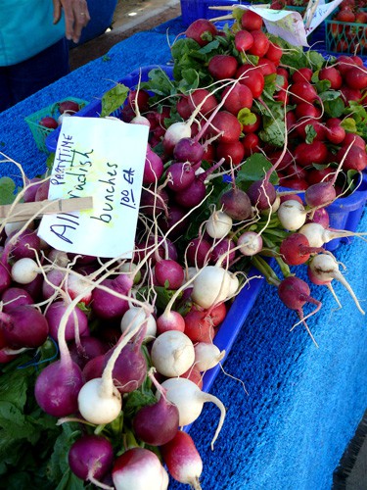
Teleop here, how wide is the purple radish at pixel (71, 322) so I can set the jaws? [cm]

3.9 cm

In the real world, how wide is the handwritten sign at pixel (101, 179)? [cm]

8.5 cm

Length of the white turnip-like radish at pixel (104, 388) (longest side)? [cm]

9.0 cm

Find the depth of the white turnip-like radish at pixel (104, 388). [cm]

49.9 cm

